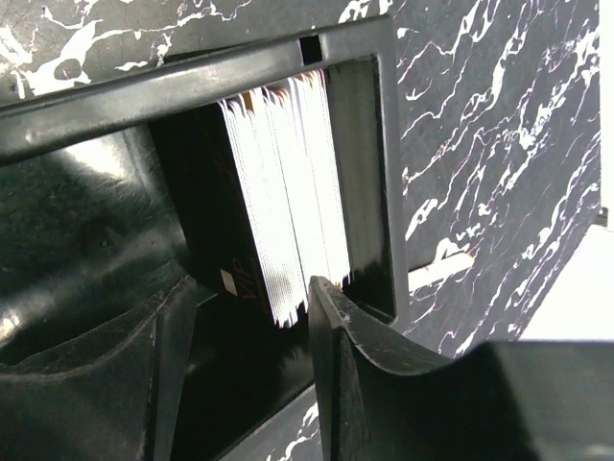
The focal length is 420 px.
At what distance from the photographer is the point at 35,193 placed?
13.9 centimetres

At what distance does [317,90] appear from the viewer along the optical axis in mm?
142

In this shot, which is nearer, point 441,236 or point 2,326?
point 2,326

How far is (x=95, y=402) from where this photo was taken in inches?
2.26

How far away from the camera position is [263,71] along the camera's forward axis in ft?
0.333

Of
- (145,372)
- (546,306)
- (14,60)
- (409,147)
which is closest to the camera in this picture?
(145,372)

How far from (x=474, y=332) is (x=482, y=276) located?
6.3 cm

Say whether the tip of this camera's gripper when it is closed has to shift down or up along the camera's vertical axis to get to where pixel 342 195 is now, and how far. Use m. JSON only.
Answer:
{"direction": "up", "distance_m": 0.033}

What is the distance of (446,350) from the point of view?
39.1 cm

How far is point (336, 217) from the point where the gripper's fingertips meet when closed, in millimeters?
43

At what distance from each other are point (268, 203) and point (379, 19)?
64 millimetres

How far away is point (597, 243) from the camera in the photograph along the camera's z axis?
604 mm

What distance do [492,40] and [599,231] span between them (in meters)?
0.434

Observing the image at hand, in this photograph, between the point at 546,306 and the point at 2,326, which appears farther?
the point at 546,306

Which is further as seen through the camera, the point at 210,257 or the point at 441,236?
the point at 441,236

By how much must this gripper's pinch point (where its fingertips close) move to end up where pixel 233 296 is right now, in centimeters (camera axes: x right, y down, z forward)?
(-1.1, 0.9, 2.7)

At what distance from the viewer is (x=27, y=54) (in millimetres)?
129

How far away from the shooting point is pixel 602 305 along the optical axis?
1.767 ft

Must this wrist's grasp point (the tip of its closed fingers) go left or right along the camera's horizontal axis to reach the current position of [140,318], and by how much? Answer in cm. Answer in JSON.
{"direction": "left", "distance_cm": 1.9}

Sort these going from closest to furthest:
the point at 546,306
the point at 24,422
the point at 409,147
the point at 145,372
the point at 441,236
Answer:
the point at 24,422 < the point at 145,372 < the point at 409,147 < the point at 441,236 < the point at 546,306

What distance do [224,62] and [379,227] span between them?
8.7 cm

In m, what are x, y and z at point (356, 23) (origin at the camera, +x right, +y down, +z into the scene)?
(0.014, -0.058, 0.118)

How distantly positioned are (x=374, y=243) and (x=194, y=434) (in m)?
0.093

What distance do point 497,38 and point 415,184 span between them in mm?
126

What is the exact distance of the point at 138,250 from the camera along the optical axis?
0.170 metres

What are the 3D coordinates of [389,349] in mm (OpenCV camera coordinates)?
(15, 22, 80)

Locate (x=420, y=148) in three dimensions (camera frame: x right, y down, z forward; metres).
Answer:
(0.075, -0.055, 0.285)
